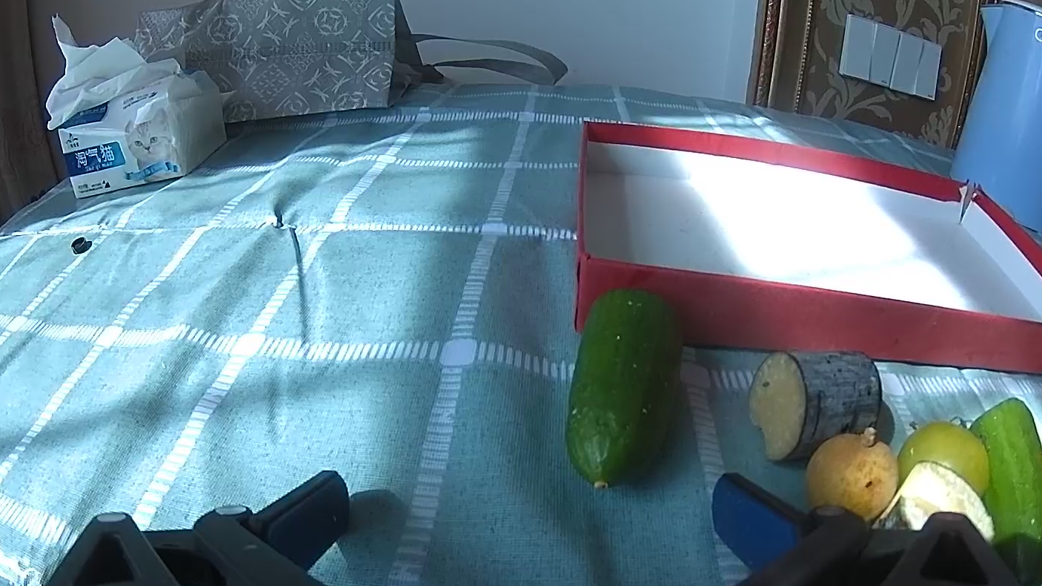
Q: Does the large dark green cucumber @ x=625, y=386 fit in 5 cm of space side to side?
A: yes
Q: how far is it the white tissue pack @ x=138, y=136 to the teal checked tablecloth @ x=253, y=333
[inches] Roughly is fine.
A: 11
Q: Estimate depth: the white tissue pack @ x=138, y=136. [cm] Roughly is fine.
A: 33
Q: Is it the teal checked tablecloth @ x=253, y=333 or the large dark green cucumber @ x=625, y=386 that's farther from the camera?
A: teal checked tablecloth
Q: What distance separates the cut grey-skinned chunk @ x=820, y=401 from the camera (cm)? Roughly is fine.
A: 15
